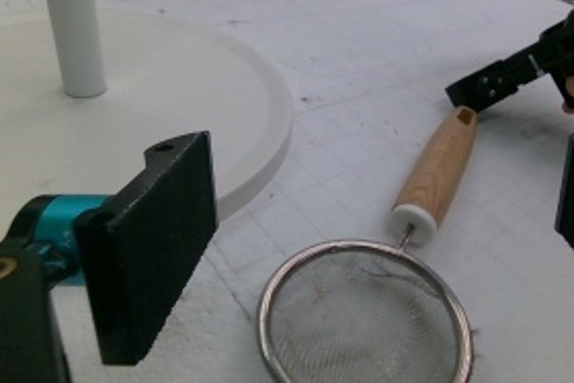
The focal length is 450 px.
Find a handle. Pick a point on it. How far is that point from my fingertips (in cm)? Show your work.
Where the fingertips would meet: pixel (382, 166), depth ≈ 11.4 cm
Handle: pixel (433, 181), depth ≈ 20.5 cm
Forward = object depth − fingertip depth = 20.5 − 11.4 = 9.1 cm
Right of the fingertips ≈ 3.1 cm
Down from the fingertips ≈ 1.3 cm
Straight-line distance = √(forward² + right² + down²) = √(9.1² + 3.1² + 1.3²) = 9.7 cm
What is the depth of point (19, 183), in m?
0.17
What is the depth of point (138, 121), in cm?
21.1
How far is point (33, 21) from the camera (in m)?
0.27
